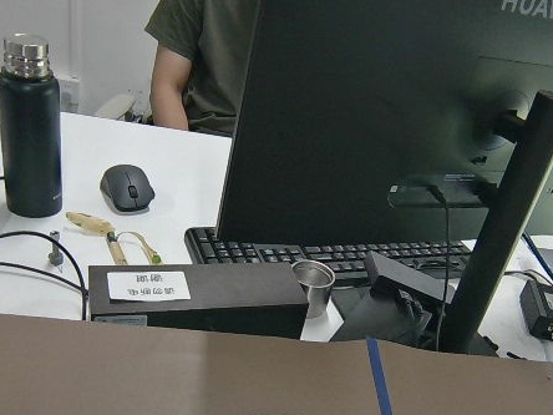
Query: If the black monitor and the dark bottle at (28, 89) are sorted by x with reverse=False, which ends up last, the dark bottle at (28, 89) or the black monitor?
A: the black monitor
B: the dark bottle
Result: A
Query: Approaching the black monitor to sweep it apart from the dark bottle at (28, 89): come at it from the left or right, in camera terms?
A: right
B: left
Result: B
